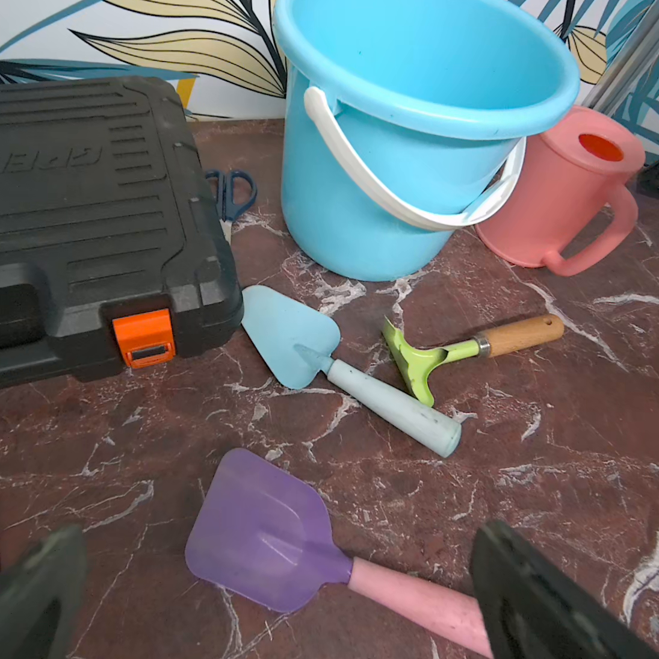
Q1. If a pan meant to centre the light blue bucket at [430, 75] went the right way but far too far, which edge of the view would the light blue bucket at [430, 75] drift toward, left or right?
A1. left

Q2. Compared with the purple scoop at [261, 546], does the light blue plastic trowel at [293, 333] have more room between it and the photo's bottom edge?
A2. yes

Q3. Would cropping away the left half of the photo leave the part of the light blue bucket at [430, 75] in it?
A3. yes

